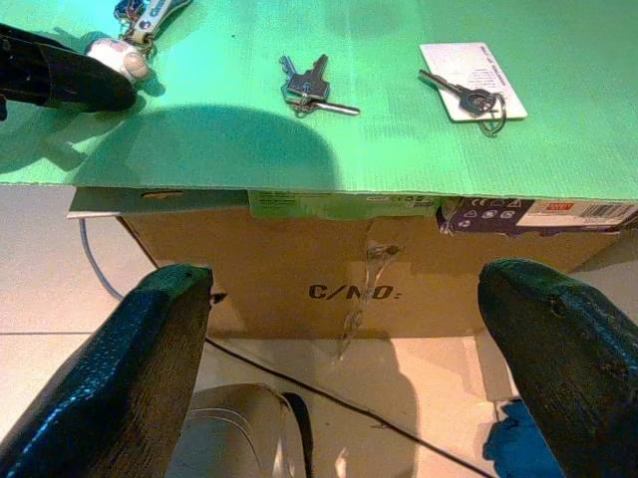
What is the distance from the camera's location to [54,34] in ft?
0.91

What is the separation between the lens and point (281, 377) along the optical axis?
703 mm

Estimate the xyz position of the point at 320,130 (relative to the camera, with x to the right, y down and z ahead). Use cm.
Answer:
(0.0, -6.3, 24.5)

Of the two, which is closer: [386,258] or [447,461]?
[386,258]

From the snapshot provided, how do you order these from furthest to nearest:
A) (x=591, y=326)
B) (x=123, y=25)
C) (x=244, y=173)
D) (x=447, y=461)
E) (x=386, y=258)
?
1. (x=447, y=461)
2. (x=386, y=258)
3. (x=123, y=25)
4. (x=244, y=173)
5. (x=591, y=326)

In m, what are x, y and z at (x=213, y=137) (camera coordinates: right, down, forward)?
(-0.063, -0.058, 0.241)

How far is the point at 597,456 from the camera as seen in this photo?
0.217ft

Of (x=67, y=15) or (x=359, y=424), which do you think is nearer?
(x=67, y=15)

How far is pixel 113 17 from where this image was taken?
288 mm

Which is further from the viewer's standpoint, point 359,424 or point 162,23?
point 359,424

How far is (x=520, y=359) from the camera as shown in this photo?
0.09m

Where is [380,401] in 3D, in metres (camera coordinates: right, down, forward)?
(0.103, 0.284, 0.691)

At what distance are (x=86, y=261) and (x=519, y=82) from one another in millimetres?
801

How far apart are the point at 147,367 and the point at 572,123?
0.926ft

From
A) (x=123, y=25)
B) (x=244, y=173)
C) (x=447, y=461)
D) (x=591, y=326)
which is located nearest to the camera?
(x=591, y=326)

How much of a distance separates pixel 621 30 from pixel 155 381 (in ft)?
1.26

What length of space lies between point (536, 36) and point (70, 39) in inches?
12.94

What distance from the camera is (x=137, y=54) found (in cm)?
24.6

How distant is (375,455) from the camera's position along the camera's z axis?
25.91 inches

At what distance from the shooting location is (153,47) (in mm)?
274

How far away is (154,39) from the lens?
278 mm

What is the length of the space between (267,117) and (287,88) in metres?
0.02

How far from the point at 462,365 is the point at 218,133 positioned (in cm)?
64.2
